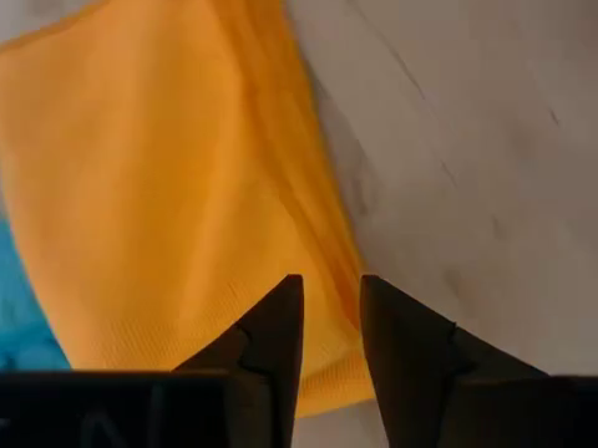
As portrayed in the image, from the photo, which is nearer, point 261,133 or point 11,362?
point 261,133

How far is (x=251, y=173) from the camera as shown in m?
0.168

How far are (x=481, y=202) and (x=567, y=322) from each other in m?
0.053

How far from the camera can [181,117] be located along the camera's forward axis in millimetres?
180

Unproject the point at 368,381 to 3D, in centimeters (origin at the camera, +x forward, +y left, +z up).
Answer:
(16.2, -2.8, -6.4)

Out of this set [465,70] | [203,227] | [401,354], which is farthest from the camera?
[203,227]

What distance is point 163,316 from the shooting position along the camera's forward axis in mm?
179

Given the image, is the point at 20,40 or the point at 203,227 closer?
the point at 203,227

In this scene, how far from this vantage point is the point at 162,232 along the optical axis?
0.181 meters

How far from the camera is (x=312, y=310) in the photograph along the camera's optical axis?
0.160 metres

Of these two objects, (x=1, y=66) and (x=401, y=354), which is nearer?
(x=401, y=354)

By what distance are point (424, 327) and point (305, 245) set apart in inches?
3.68

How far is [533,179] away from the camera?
0.483 feet

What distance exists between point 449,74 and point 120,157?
0.476ft

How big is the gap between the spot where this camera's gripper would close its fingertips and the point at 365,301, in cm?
1.3

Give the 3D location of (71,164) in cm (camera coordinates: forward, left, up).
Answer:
(19.1, 10.8, 2.8)

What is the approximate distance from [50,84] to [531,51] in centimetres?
21.3

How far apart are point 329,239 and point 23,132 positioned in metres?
0.160

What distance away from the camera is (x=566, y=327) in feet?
0.476

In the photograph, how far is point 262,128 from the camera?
0.556 ft

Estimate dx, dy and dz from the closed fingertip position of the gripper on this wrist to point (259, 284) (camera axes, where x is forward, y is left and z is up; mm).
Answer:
(60, 27, -5)

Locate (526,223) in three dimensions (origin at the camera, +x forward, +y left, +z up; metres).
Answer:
(0.148, -0.084, 0.000)

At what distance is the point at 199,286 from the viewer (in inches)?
6.90

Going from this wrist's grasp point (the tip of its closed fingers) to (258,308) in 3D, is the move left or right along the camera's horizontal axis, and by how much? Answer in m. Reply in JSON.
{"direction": "left", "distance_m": 0.019}

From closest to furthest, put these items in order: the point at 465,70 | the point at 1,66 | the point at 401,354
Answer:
1. the point at 401,354
2. the point at 465,70
3. the point at 1,66

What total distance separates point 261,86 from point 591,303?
15.2cm

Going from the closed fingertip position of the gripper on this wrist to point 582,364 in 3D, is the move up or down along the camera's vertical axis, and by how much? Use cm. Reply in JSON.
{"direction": "down", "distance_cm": 3.1}
